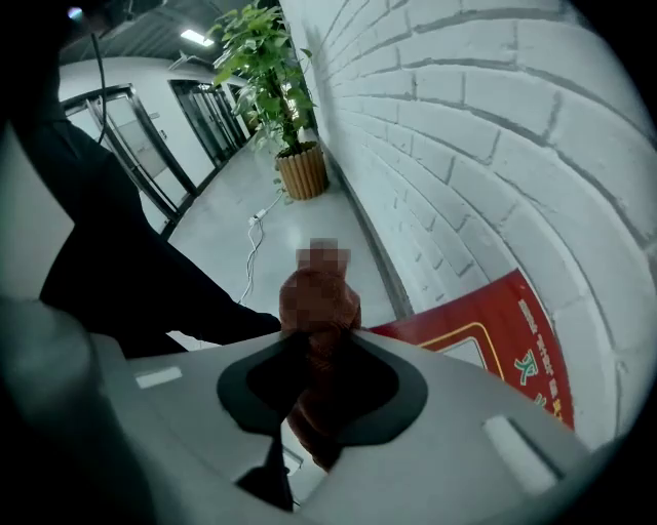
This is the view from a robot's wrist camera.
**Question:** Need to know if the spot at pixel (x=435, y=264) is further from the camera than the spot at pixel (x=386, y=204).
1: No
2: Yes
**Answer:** 1

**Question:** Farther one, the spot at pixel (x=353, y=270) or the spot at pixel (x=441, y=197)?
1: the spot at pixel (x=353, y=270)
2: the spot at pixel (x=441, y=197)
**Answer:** 1

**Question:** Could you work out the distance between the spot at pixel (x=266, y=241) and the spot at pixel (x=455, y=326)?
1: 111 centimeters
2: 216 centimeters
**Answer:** 1

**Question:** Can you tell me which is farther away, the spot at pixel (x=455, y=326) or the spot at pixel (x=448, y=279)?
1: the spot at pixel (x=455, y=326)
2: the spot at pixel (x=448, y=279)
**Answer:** 2

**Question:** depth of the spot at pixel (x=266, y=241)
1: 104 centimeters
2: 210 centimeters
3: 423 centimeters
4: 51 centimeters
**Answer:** 1

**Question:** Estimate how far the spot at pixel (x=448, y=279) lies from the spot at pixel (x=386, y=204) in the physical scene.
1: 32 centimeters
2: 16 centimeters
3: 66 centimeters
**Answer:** 1

